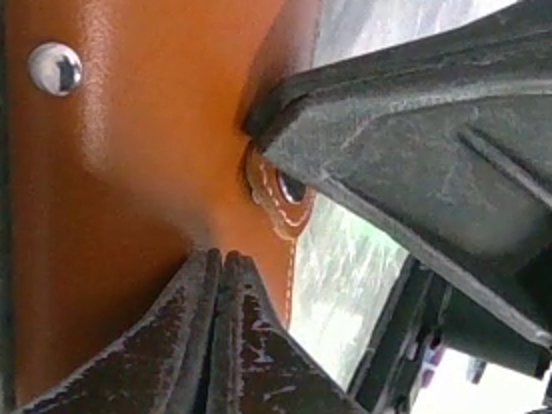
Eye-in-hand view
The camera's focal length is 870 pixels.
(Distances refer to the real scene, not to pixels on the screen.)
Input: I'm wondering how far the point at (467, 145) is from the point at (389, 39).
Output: Around 12.5 cm.
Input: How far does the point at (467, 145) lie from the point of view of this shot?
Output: Around 15.8 cm.
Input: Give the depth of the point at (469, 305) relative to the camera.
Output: Around 44.0 cm.
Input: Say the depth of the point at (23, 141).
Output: Around 11.3 cm.
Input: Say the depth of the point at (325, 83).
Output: Around 14.7 cm.
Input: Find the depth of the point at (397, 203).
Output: Around 16.3 cm.
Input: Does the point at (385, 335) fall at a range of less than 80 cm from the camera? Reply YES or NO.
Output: YES.
